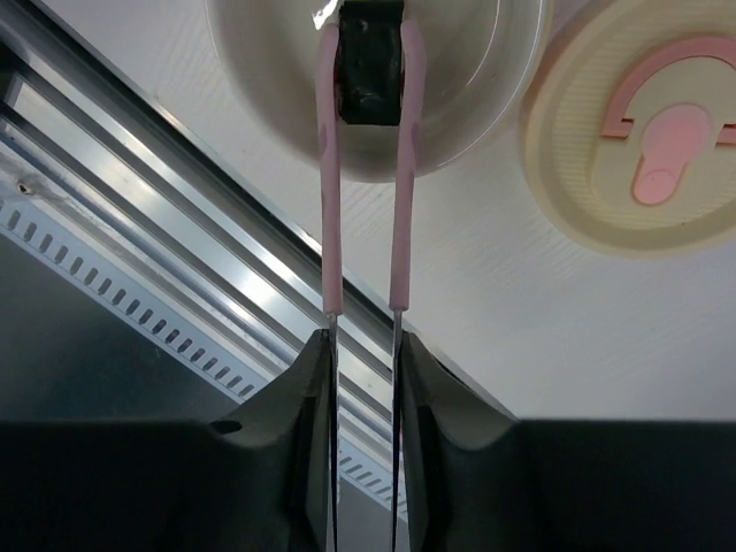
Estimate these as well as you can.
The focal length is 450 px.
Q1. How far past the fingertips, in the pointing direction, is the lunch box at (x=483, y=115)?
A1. 2.8 inches

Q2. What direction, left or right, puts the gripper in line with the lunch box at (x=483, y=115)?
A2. right

